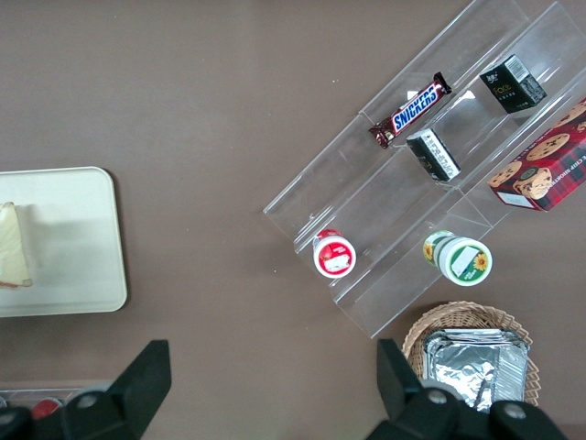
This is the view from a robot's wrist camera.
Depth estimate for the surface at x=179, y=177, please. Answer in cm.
61.6 cm
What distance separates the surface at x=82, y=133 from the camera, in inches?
23.8 in
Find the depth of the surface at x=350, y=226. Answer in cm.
63.0 cm
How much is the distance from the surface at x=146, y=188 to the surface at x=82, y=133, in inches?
5.2 in
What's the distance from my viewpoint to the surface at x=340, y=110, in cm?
59.7 cm
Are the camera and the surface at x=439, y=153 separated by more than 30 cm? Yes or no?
Yes
